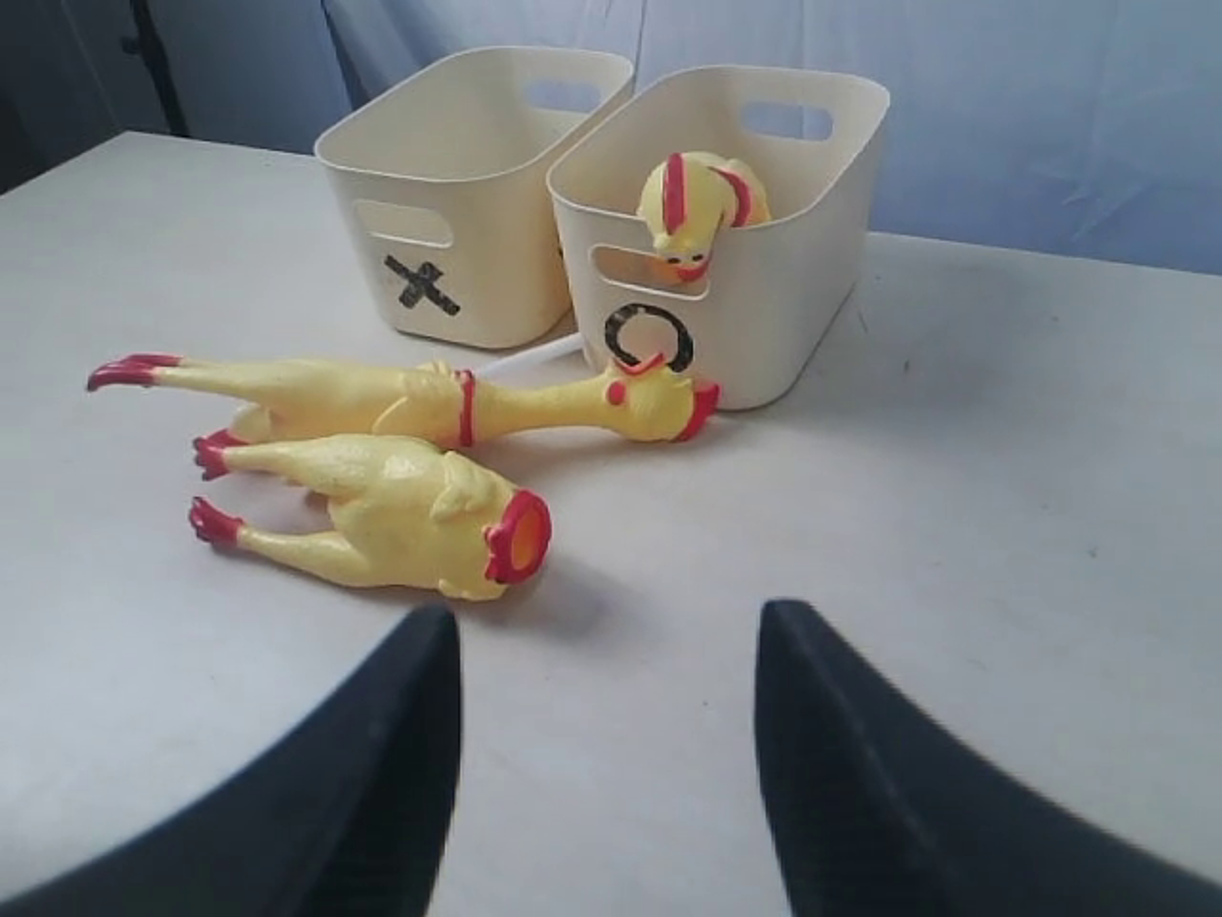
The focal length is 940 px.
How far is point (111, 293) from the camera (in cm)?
84.1
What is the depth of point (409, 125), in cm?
76.3
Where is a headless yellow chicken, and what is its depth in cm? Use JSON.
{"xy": [422, 516], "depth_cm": 48.5}
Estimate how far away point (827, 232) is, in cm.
58.7
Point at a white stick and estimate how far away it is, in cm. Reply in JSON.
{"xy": [566, 344], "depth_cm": 64.9}
